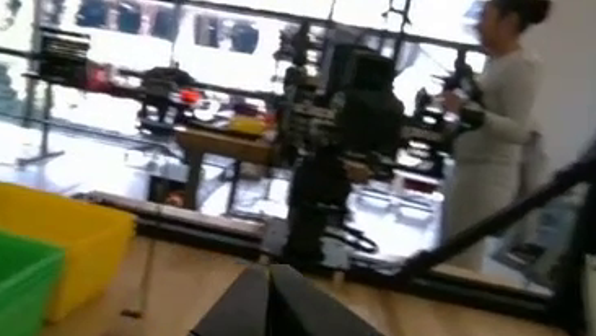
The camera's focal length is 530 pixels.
**What distance separates point column 440, row 6 from the camera?
A: 12ft
B: 44ft
C: 23ft**
A

**What distance separates point column 67, row 53 from the camera?
A: 5ft
B: 7ft
C: 11ft**
C

**What distance separates point column 33, row 142 from the camera?
A: 11ft
B: 24ft
C: 49ft
D: 5ft**
A

**What distance separates point column 595, row 10 from the camera?
A: 12ft
B: 5ft**
A

**Check whether point column 24, row 226 lies at a greater depth than point column 440, row 263.
A: Yes
B: No**
B

